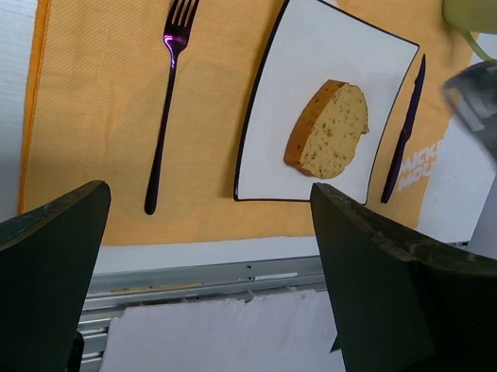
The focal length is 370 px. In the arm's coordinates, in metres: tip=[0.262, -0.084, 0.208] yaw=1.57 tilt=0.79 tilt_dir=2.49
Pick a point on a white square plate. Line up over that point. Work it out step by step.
White square plate: at (317, 43)
Going straight down, the gripper lands at: (96, 112)
Error right in the picture ~ 0.223 m
Error up in the picture ~ 0.054 m
Picture right, in the arm's axes = (cos(yaw), sin(yaw)) = (cos(1.57), sin(1.57)) = (0.001, 1.000)
Picture up, in the arm's axes = (-sin(yaw), cos(yaw)) = (-1.000, 0.001)
Move = error right * picture right + error up * picture up = 0.223 * (0.001, 1.000) + 0.054 * (-1.000, 0.001) = (-0.054, 0.223) m
New position = tip + move = (0.262, -0.084) + (-0.054, 0.223) = (0.208, 0.139) m
Length of the move = sqrt((-0.054)**2 + 0.223**2) = 0.229 m
Lined up before the move (within 0.02 m)? 0.229 >= 0.02, so no
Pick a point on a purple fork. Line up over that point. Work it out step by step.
Purple fork: at (177, 31)
Going straight down, the gripper lands at: (96, 112)
Error right in the picture ~ 0.073 m
Error up in the picture ~ 0.064 m
Picture right, in the arm's axes = (cos(yaw), sin(yaw)) = (cos(1.57), sin(1.57)) = (0.001, 1.000)
Picture up, in the arm's axes = (-sin(yaw), cos(yaw)) = (-1.000, 0.001)
Move = error right * picture right + error up * picture up = 0.073 * (0.001, 1.000) + 0.064 * (-1.000, 0.001) = (-0.064, 0.073) m
New position = tip + move = (0.262, -0.084) + (-0.064, 0.073) = (0.198, -0.011) m
Length of the move = sqrt((-0.064)**2 + 0.073**2) = 0.097 m
Lined up before the move (within 0.02 m)? 0.097 >= 0.02, so no
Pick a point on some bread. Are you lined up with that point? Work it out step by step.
Bread: at (330, 126)
Going straight down, the gripper lands at: (96, 112)
Error right in the picture ~ 0.239 m
Error up in the picture ~ -0.034 m
Picture right, in the arm's axes = (cos(yaw), sin(yaw)) = (cos(1.57), sin(1.57)) = (0.001, 1.000)
Picture up, in the arm's axes = (-sin(yaw), cos(yaw)) = (-1.000, 0.001)
Move = error right * picture right + error up * picture up = 0.239 * (0.001, 1.000) + (-0.034) * (-1.000, 0.001) = (0.034, 0.239) m
New position = tip + move = (0.262, -0.084) + (0.034, 0.239) = (0.296, 0.155) m
Length of the move = sqrt(0.034**2 + 0.239**2) = 0.241 m
Lined up (within 0.02 m)? 0.241 >= 0.02, so no
